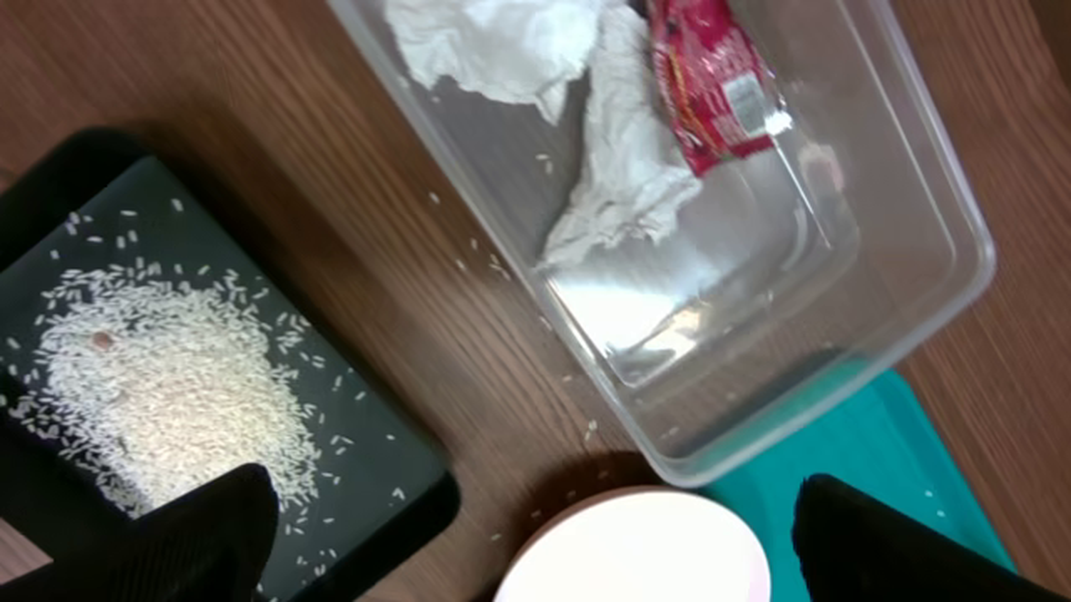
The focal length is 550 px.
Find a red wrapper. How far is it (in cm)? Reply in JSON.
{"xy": [712, 72], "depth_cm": 28.1}
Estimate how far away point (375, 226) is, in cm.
31.0
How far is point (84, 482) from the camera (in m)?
0.314
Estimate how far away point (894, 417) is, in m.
0.369
